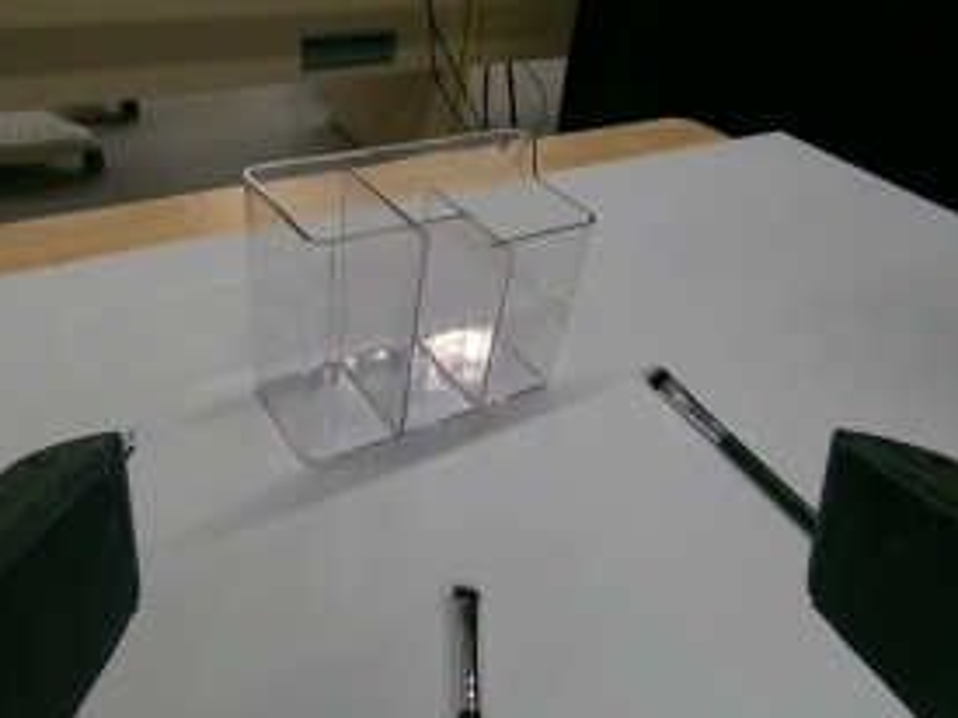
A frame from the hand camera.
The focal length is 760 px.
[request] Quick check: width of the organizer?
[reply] 13.2 centimetres
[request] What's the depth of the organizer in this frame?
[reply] 25.7 centimetres
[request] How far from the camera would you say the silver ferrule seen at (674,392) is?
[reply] 36.1 centimetres
